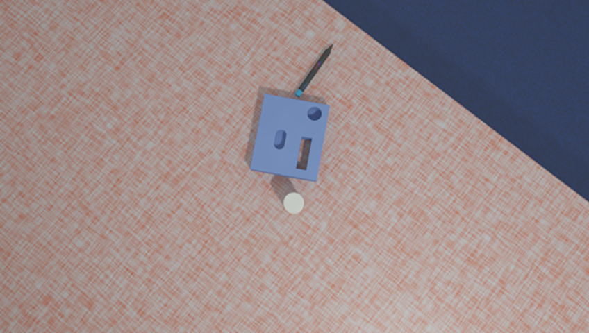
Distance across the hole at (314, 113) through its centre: 0.021 metres
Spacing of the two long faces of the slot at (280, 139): 0.015 metres
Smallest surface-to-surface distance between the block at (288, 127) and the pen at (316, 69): 0.009 metres
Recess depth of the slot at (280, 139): 0.012 metres
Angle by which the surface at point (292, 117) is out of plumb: 90 deg
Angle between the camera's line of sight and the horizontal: 83 deg
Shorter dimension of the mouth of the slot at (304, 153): 0.015 metres
